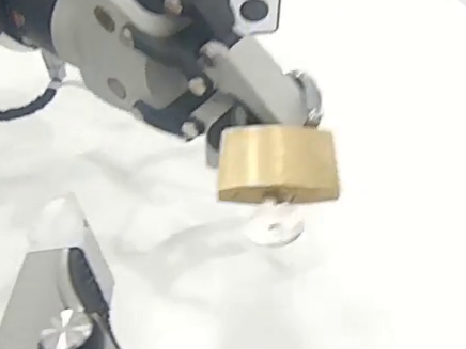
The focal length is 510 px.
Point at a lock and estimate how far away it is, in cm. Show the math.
Pixel: (275, 164)
Edge pixels: (218, 163), (337, 165)
Apparent span = √((337 - 218)² + (165 - 163)²) = 119 px
True span ≈ 4.8 cm
Depth = focal length · true span / apparent span = 510 · 4.8 / 119 = 20.6 cm
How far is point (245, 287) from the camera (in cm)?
31.1
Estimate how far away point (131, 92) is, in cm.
23.6
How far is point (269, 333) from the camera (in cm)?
29.0
